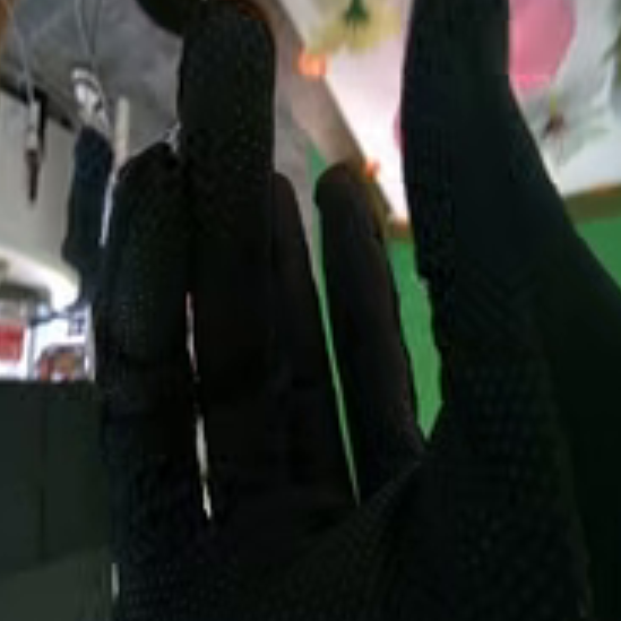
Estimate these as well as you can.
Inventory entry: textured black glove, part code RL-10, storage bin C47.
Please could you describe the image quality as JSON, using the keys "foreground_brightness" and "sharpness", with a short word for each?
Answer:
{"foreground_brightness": "dark", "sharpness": "blurry"}
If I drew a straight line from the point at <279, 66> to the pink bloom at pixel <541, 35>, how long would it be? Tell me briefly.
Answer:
Looks like 12.3 cm.
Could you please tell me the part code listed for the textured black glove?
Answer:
The part code listed for the textured black glove is RL-10.
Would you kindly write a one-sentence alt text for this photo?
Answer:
Dark, textured fingers fill the foreground of a tilted indoor view with a green surface and colourful floral shapes behind them.
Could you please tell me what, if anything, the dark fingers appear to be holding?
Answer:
Nothing visible
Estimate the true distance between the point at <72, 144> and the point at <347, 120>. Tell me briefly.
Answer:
I get 220.9 cm.
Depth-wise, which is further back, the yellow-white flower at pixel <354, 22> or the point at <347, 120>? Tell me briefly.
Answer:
That's the point at <347, 120>.
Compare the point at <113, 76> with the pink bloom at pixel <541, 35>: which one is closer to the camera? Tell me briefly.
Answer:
Pretty sure it's the pink bloom at pixel <541, 35>.
